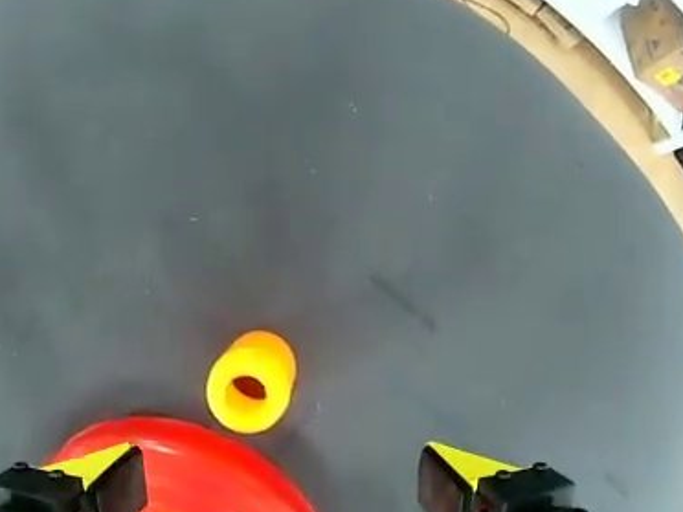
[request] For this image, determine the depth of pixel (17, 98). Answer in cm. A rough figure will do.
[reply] approximately 16 centimeters
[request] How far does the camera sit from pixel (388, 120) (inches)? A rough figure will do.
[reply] approximately 7 inches
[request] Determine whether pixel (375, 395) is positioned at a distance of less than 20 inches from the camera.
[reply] yes
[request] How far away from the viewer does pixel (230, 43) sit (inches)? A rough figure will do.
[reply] approximately 7 inches
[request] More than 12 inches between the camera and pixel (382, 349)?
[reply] no
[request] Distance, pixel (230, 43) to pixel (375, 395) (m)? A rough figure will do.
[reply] approximately 0.19 meters
